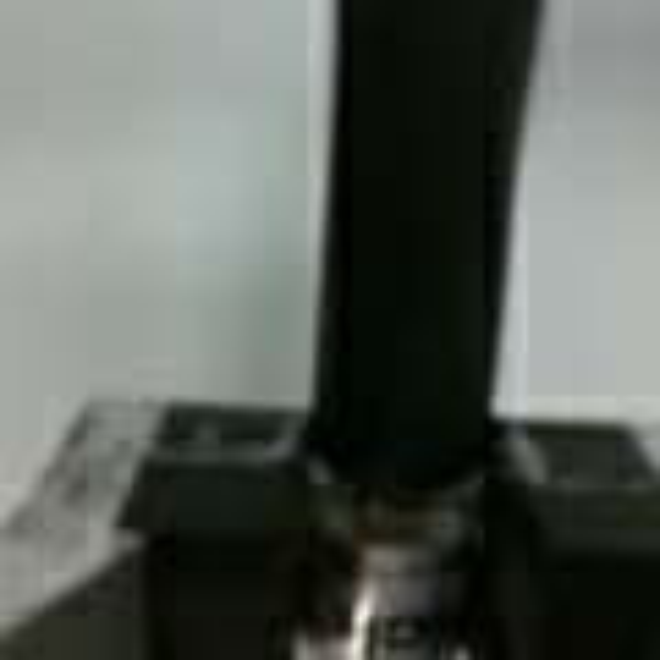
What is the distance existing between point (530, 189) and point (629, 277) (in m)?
0.019

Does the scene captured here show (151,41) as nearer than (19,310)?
Yes

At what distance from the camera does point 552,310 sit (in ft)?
0.404

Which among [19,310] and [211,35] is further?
[19,310]

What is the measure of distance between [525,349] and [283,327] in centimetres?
3.8

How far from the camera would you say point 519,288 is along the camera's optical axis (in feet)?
0.400

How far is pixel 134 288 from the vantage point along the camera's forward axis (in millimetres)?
129

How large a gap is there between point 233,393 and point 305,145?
42mm

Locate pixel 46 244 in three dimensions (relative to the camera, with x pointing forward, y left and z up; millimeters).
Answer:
(128, 47, 17)

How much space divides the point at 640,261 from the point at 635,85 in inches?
0.94

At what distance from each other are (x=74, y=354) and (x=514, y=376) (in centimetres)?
7.1

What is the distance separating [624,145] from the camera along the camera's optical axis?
11.6cm

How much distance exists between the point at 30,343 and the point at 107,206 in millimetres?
28

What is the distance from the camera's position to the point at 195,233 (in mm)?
124

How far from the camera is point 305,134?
117mm

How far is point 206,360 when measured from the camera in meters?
0.134

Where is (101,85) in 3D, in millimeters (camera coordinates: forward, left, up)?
(116, 35, 37)

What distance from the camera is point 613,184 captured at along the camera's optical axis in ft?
0.385

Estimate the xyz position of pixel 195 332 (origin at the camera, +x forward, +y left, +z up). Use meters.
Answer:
(0.132, 0.026, 0.004)

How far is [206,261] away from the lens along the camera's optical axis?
126mm
